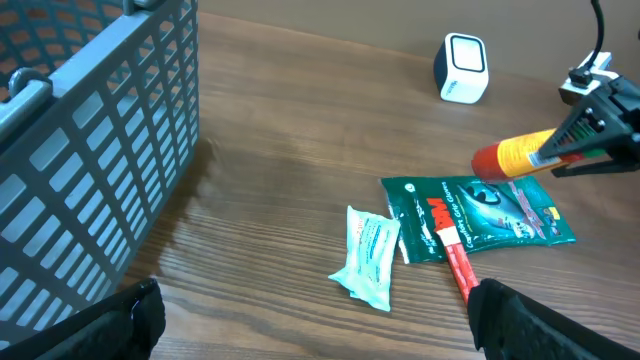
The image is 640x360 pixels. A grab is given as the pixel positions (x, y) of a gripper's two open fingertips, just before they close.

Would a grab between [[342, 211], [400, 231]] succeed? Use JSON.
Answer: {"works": false, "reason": "off_balance"}

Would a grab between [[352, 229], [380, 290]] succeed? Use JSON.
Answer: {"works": false, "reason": "too_narrow"}

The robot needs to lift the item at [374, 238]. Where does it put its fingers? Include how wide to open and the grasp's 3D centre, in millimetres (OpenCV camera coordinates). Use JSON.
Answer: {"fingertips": [[333, 249], [397, 267]], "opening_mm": 86, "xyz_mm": [58, 102, 425]}

